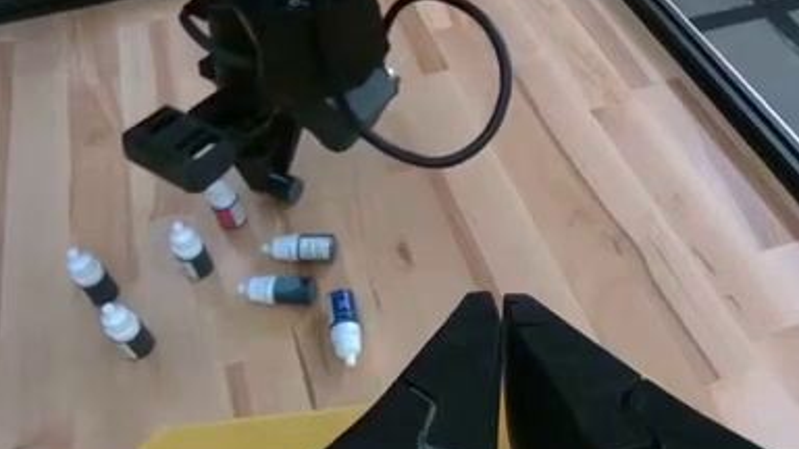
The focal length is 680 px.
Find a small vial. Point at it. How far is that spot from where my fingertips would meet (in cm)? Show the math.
Where the fingertips would meet: pixel (510, 329), depth ~ 10.9 cm
Small vial: pixel (298, 248), depth ~ 44.1 cm
Ahead = object depth - fingertip depth = 44.1 - 10.9 = 33.2 cm
Right of the fingertips ~ -10.6 cm
Down from the fingertips ~ 0.4 cm
Total distance = sqrt(ahead**2 + right**2 + down**2) = sqrt(33.2**2 + (-10.6)**2 + 0.4**2) = 34.9 cm
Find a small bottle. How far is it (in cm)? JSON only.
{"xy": [188, 246], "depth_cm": 42.4}
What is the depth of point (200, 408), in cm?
39.2
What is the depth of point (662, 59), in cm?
57.8
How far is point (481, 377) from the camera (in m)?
0.076
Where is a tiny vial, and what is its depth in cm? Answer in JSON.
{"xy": [123, 325], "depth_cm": 38.8}
